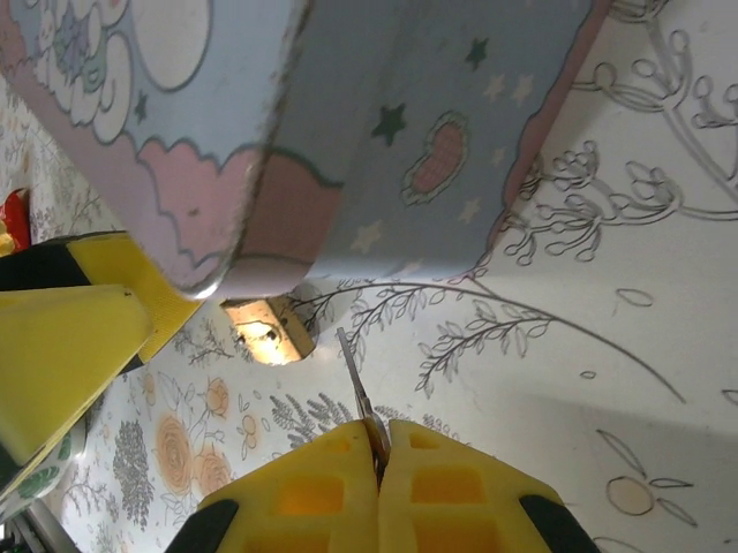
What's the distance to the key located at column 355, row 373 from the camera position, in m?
The z-distance from the camera to the key located at column 355, row 373 is 0.143 m.
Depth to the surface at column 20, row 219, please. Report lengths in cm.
In camera coordinates, the surface at column 20, row 219 has a depth of 42.4 cm.
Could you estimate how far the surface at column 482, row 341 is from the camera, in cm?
In this image, the depth of the surface at column 482, row 341 is roughly 11.6 cm.
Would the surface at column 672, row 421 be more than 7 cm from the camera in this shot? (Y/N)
Y
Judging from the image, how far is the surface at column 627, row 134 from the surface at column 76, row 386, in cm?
The direct distance between the surface at column 627, row 134 and the surface at column 76, row 386 works out to 13.6 cm.
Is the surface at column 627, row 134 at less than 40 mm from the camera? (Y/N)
N
